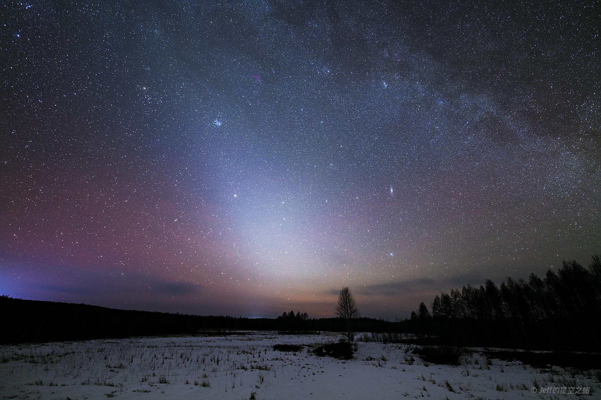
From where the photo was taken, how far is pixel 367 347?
96.1ft

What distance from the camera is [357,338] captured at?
56.8m

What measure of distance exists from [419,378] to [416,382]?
1430 mm

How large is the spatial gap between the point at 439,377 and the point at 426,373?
1572 mm

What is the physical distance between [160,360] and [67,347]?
74.7 ft

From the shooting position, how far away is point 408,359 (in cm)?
2280

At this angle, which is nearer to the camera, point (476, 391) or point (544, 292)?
point (476, 391)

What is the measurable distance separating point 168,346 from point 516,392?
41395 mm

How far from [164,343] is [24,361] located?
2851 cm

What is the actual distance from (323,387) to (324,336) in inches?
2499

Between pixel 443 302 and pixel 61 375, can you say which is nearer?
pixel 61 375

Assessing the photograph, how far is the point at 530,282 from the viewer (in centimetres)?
5209

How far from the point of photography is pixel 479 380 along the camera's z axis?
1425 cm

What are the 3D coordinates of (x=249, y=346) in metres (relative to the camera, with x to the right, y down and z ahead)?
(-8.00, 23.13, 34.88)

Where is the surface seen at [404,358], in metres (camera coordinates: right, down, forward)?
(11.23, 17.08, 23.80)

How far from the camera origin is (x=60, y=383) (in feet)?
35.2

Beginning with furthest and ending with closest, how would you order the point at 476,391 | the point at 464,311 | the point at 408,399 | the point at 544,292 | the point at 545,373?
1. the point at 464,311
2. the point at 544,292
3. the point at 545,373
4. the point at 476,391
5. the point at 408,399

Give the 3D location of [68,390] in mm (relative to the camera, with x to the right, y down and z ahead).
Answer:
(-10059, 8255, 9562)

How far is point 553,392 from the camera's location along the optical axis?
442 inches

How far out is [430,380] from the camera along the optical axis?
549 inches

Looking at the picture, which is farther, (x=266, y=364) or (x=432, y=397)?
(x=266, y=364)

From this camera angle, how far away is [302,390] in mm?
10945

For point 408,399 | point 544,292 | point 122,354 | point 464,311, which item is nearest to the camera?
point 408,399
